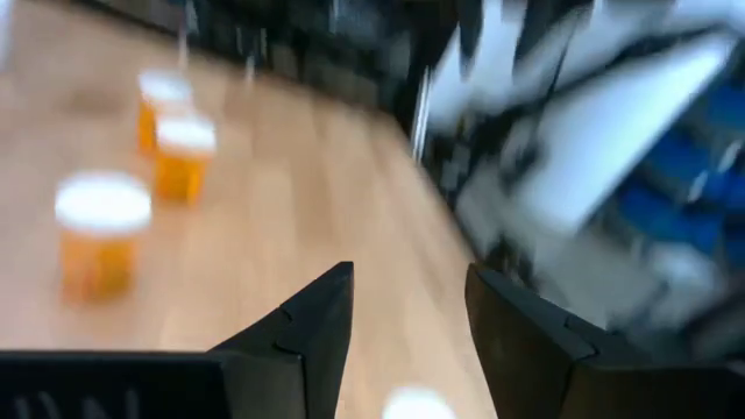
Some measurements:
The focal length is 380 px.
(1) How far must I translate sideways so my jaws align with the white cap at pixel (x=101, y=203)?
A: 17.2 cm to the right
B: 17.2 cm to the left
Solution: B
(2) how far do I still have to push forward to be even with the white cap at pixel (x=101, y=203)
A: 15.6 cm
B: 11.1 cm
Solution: B
